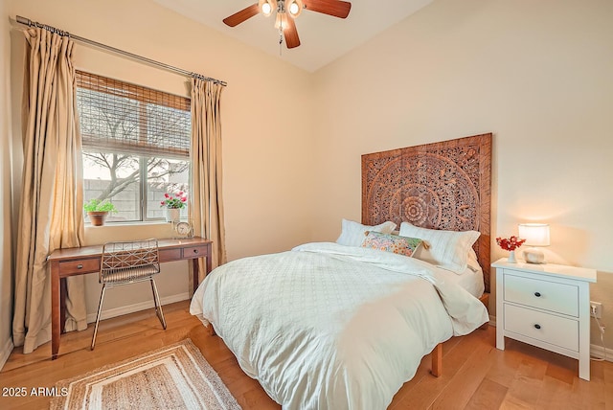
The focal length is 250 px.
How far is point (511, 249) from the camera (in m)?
1.985
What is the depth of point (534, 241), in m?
1.891
